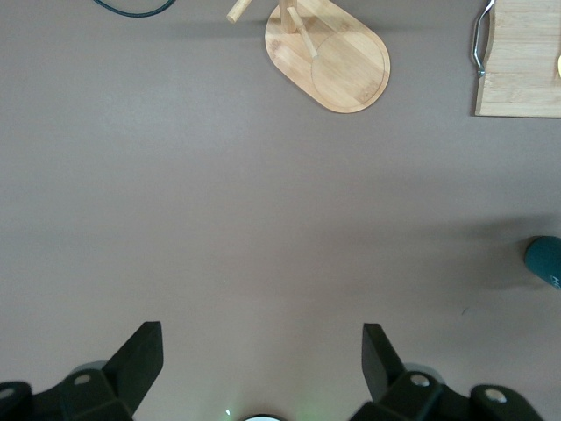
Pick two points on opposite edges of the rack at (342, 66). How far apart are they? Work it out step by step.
Real size ~ 13.7 cm
Edges: (299, 87), (352, 17)
Apparent size = sqrt((352 - 299)**2 + (87 - 17)**2) = 88 px
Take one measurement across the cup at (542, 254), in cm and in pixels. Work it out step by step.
Real size ~ 7.8 cm
Edges: (542, 236), (542, 279)
Apparent size = 279 - 236 = 43 px
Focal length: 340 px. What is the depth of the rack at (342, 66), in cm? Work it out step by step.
Depth = focal length * real size / apparent size = 340 * 13.7 / 88 = 52.9 cm
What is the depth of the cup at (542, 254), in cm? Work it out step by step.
Depth = focal length * real size / apparent size = 340 * 7.8 / 43 = 61.7 cm
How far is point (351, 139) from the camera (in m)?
0.587
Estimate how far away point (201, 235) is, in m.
0.631
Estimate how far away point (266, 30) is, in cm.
54.7
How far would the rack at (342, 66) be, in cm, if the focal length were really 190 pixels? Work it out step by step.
Depth = focal length * real size / apparent size = 190 * 13.7 / 88 = 29.6 cm
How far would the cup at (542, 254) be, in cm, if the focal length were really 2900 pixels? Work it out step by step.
Depth = focal length * real size / apparent size = 2900 * 7.8 / 43 = 526.0 cm
